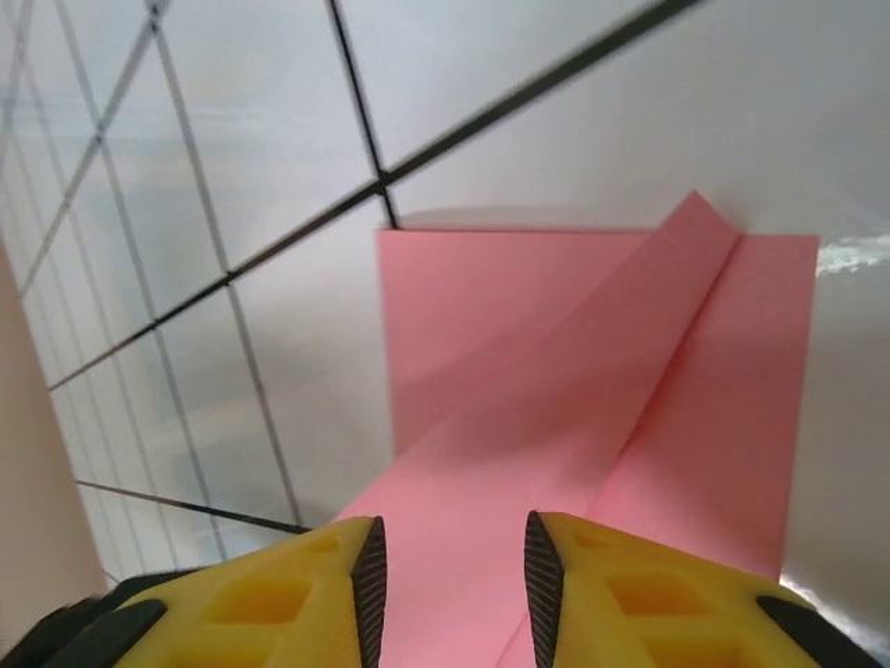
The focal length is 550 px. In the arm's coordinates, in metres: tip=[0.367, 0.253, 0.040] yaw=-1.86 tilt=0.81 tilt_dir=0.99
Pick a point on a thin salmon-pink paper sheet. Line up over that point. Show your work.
Thin salmon-pink paper sheet: pixel (548, 354)
Spot straight below the gripper: (561, 477)
Error right in the image ≈ -0.004 m
Error up in the image ≈ 0.026 m
Image right, in the arm's axes = (cos(yaw), sin(yaw)) = (cos(-1.86), sin(-1.86)) = (-0.285, -0.958)
Image up, in the arm's axes = (-sin(yaw), cos(yaw)) = (0.958, -0.285)
Move = error right × image right + error up × image up = -0.004 × (-0.285, -0.958) + 0.026 × (0.958, -0.285) = (0.026, -0.004) m
New position = tip + move = (0.367, 0.253) + (0.026, -0.004) = (0.393, 0.249) m
Length of the move = √(0.026² + (-0.004)²) = 0.026 m
Lined up before the move (within 0.02 m)? 0.026 ≥ 0.02, so no
